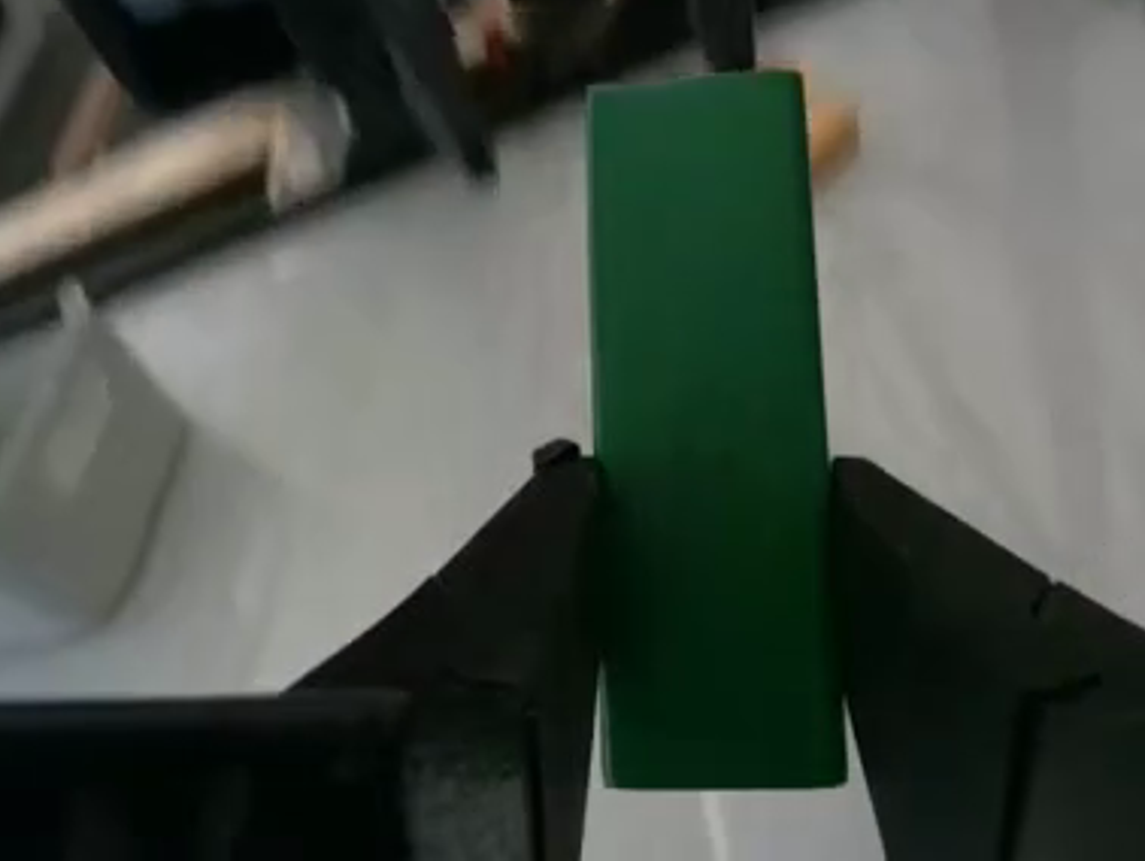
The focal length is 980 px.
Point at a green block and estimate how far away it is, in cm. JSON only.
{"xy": [710, 395], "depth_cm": 10.1}
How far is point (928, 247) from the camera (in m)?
0.380
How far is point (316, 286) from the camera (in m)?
0.513
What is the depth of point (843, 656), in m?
0.092
